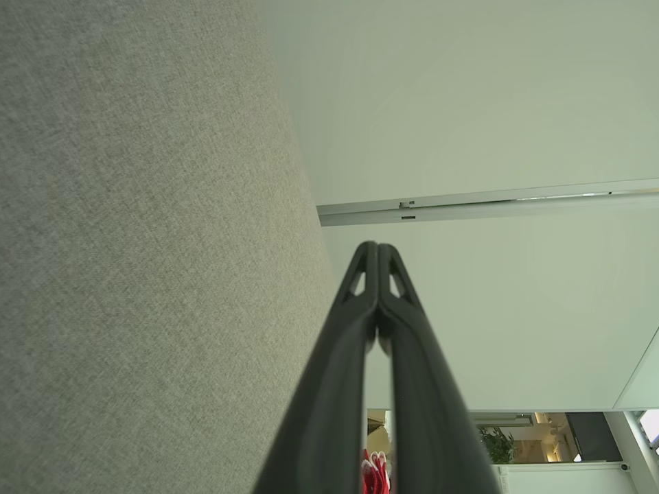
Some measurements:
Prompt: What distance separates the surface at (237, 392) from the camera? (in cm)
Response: 24.1 cm.

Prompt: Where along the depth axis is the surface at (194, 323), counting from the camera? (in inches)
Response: 8.0 in.

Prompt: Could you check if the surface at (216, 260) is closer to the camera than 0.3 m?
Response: Yes.

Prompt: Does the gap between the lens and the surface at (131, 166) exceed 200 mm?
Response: No.

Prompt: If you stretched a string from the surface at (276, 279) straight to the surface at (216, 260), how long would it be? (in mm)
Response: 83 mm.

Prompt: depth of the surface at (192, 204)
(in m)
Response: 0.202 m.

